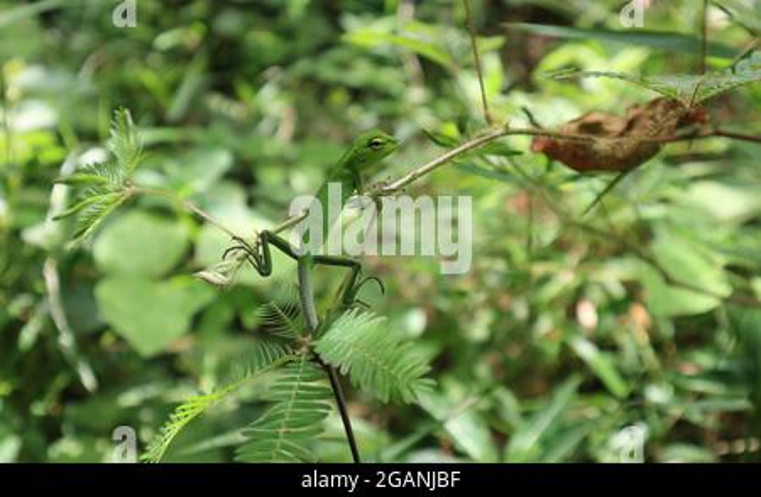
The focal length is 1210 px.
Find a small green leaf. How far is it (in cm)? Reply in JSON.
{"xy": [149, 308], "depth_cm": 43.5}
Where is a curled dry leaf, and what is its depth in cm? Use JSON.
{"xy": [619, 136], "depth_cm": 27.9}
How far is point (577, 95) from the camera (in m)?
0.498
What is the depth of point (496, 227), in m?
0.481
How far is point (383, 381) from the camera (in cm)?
22.3
